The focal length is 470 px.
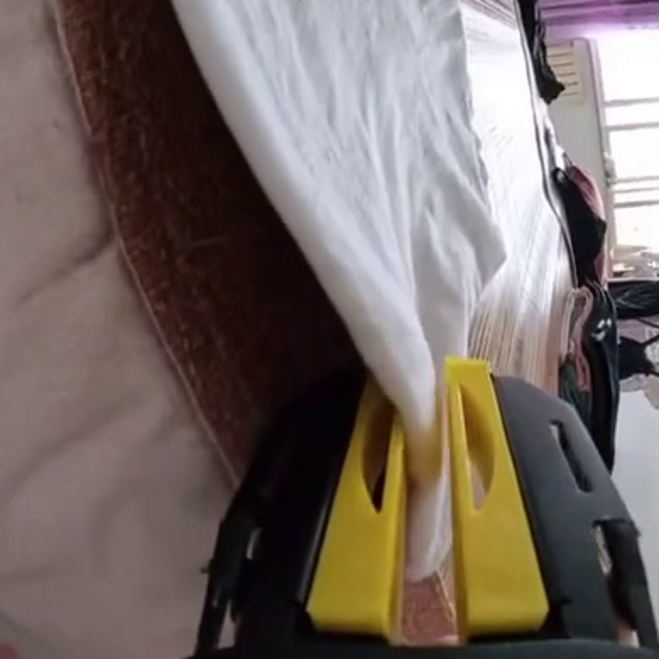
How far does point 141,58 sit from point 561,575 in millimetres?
152

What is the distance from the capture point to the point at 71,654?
0.11 metres

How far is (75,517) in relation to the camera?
11.5 cm

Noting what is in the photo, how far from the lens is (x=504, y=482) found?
2.98 inches

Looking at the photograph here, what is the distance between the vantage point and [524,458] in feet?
0.26

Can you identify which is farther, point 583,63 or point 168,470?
point 583,63

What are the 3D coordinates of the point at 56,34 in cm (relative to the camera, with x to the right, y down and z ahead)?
(-7.2, -7.0, 9.7)

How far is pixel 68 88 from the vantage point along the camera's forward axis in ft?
0.34

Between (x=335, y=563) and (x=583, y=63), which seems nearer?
(x=335, y=563)

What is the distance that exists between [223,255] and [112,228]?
3.7 cm

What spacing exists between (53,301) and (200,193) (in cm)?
5.2

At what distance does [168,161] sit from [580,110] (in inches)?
193.65

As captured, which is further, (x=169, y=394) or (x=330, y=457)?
(x=169, y=394)

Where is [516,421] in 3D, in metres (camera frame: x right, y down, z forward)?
(0.036, 0.018, 0.087)

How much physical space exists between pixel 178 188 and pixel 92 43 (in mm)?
47

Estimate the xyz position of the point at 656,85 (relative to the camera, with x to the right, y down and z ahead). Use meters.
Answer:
(3.033, -2.368, 3.449)

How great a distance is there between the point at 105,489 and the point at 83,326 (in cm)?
4.3

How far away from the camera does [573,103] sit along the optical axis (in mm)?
3864

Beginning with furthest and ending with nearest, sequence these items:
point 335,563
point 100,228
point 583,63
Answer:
point 583,63 → point 100,228 → point 335,563

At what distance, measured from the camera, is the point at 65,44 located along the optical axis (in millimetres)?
100

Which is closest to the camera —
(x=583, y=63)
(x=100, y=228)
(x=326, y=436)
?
(x=326, y=436)

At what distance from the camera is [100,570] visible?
119 millimetres

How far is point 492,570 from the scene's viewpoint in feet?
0.20
